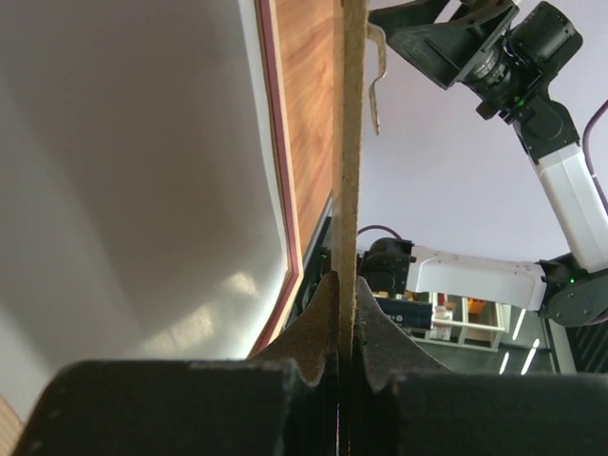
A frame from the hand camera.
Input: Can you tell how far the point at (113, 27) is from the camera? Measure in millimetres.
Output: 216 millimetres.
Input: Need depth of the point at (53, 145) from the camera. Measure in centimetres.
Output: 19.0 centimetres.
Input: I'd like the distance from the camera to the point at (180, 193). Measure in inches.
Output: 11.2 inches.
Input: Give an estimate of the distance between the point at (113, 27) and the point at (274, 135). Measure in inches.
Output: 9.1 inches.
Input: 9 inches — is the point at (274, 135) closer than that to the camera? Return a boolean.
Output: False
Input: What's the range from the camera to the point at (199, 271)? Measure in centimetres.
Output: 31.8 centimetres.
